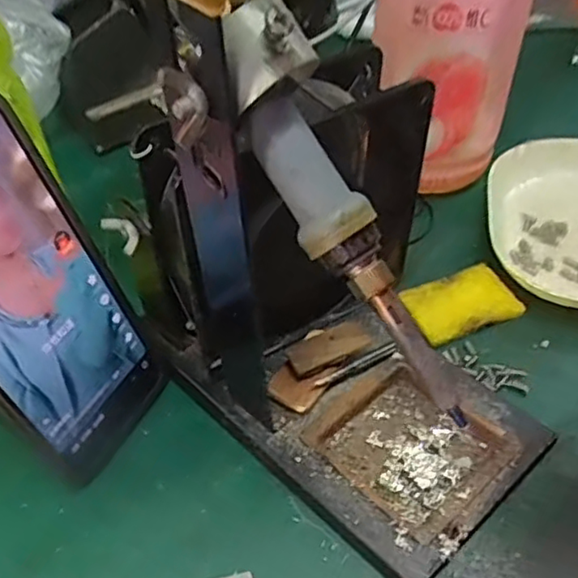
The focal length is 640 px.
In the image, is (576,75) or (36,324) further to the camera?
(576,75)

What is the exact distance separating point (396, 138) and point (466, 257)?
13.9 centimetres

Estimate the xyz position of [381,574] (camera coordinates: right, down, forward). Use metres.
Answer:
(0.039, 0.119, 0.253)

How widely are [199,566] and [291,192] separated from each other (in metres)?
0.16

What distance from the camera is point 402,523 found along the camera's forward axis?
0.844 feet

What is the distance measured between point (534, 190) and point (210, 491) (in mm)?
275

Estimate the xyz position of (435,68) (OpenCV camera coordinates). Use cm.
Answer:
(8.0, -11.9, 37.0)

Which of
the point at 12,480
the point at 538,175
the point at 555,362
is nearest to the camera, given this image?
the point at 12,480

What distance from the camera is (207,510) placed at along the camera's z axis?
0.28 meters

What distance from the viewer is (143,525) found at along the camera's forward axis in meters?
0.27

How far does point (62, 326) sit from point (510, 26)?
273 millimetres

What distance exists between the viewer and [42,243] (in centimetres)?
25.8

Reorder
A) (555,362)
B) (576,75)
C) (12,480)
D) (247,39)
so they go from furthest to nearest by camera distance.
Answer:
1. (576,75)
2. (555,362)
3. (12,480)
4. (247,39)

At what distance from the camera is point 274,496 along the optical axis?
0.921 feet

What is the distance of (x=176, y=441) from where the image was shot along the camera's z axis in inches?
11.98

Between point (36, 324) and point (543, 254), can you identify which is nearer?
point (36, 324)

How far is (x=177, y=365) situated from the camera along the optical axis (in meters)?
0.32

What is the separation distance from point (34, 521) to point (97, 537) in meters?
0.03

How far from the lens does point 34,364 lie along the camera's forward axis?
25.7 cm

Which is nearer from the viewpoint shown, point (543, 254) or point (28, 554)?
point (28, 554)

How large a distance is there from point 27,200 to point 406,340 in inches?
6.18

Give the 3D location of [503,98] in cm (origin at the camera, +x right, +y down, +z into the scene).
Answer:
(12.5, -10.9, 39.2)

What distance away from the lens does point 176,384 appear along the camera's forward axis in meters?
0.33
